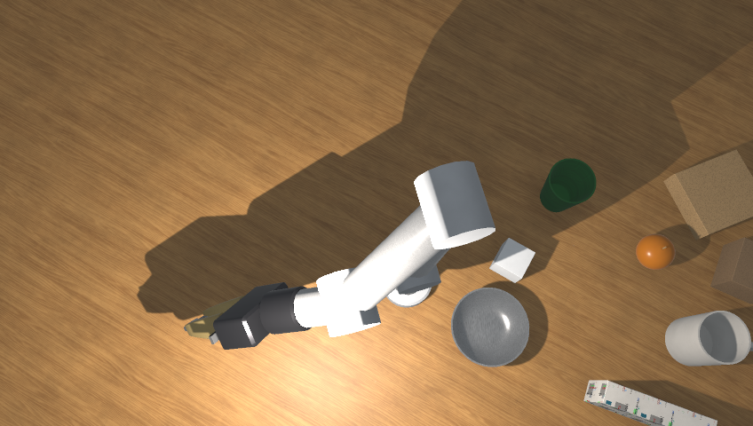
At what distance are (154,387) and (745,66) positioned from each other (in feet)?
4.35

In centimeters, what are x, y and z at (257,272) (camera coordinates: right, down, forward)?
(-22.1, 11.2, 112.5)

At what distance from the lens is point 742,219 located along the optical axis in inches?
44.04

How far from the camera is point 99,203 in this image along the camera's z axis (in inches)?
45.52

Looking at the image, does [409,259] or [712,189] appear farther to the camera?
[712,189]

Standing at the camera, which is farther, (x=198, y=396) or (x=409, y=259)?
(x=198, y=396)

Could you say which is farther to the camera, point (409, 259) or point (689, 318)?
point (689, 318)

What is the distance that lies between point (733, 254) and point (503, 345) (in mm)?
452

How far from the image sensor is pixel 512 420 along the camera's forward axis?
3.482 feet

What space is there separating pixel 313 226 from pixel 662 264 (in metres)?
0.64

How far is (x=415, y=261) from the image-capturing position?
0.68m

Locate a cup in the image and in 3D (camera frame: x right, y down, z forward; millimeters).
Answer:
(567, 185), at (367, -54, 1161)

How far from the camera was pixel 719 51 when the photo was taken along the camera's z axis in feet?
4.15

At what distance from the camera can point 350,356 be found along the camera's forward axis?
1087 millimetres

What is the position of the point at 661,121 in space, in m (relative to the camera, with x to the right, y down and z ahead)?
(0.576, -0.185, 1.219)

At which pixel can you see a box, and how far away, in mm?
(713,193), 1131 mm

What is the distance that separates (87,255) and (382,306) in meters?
0.56

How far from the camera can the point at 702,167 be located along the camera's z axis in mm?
1145

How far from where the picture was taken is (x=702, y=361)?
3.337ft
